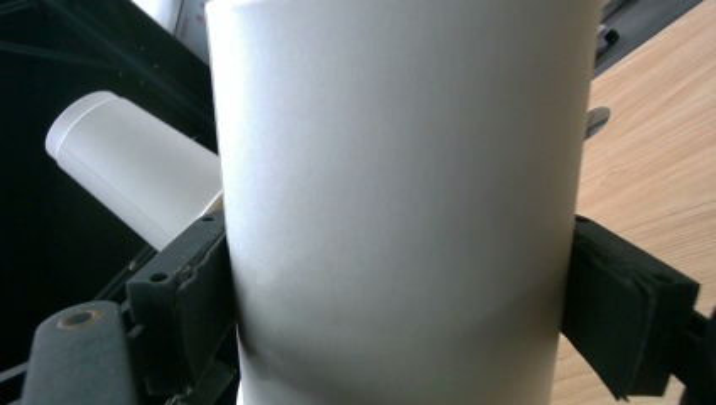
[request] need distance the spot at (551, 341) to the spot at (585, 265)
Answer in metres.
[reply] 0.017 m
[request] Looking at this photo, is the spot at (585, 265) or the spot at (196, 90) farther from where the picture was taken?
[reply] the spot at (196, 90)
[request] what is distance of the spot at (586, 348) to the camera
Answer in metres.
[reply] 0.076 m
